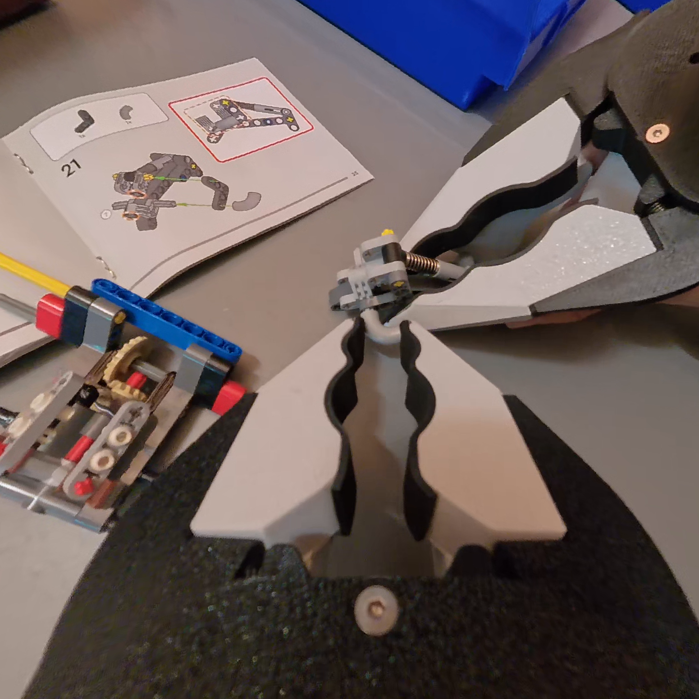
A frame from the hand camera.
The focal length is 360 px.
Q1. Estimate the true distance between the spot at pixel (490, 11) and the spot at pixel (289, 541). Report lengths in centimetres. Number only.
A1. 25.1

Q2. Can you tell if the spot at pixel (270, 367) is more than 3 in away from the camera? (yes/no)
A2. Yes

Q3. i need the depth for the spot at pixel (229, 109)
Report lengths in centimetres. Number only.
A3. 20.5

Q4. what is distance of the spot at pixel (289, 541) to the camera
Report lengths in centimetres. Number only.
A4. 6.5

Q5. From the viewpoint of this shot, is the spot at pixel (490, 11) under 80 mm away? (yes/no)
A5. No

